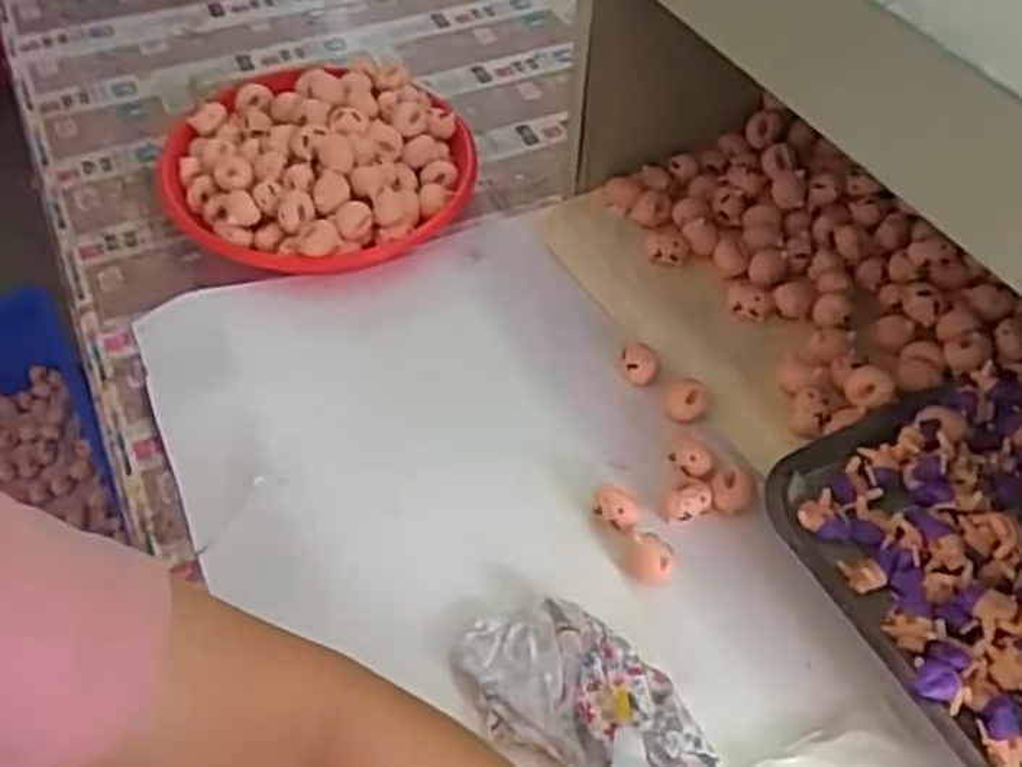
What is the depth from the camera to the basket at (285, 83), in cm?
73.9
